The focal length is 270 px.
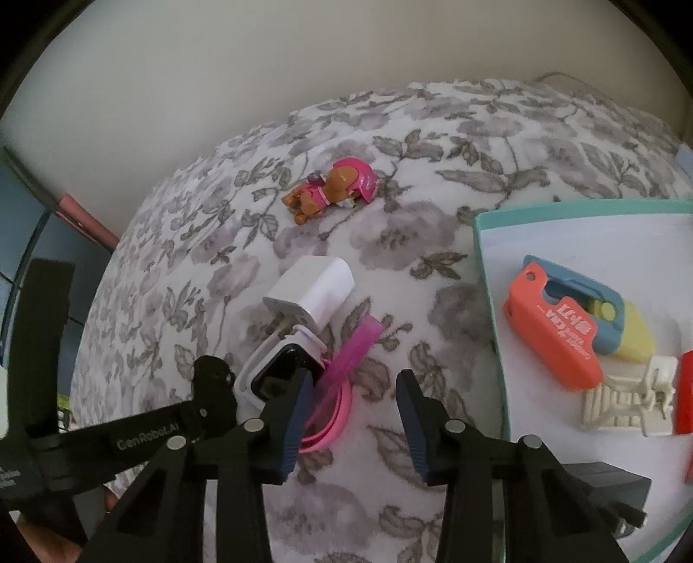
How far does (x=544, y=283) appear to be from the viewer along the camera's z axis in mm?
109

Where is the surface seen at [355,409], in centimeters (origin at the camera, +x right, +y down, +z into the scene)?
(0.3, 6.0, 14.4)

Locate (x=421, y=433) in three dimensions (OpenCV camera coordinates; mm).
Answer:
(22, 40, 75)

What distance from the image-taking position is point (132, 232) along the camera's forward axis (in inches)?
19.28

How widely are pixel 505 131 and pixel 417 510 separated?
311mm

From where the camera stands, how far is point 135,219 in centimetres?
53.5

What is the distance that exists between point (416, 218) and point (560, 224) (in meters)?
0.103

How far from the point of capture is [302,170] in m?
0.262

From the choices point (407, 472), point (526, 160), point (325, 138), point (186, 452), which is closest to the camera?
point (186, 452)

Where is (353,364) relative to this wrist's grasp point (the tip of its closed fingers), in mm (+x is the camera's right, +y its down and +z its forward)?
(0, -7, 0)

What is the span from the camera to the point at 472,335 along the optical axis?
5.39 inches

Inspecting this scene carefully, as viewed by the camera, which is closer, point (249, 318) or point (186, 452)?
point (186, 452)

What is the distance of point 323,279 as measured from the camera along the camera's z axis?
0.151m

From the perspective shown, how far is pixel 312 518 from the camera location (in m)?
0.122

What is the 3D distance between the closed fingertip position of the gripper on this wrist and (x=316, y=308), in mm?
43

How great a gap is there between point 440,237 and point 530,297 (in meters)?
0.078

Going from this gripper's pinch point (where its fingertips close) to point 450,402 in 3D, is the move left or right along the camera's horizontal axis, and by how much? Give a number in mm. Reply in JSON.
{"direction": "right", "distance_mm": 51}

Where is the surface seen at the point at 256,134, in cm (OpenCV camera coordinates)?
(-17.0, -30.6, 38.6)

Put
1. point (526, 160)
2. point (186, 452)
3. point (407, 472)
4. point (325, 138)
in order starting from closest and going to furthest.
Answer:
point (186, 452) < point (407, 472) < point (526, 160) < point (325, 138)

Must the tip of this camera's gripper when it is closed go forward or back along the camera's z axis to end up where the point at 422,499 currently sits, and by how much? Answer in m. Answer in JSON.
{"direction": "back", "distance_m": 0.019}

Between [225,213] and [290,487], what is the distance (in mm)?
299

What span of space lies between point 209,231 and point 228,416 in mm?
233

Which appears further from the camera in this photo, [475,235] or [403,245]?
[403,245]

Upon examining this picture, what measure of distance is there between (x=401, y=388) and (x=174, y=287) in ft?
0.960

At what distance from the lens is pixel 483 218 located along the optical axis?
0.130 metres

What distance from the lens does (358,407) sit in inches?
5.67

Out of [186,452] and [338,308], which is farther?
[338,308]
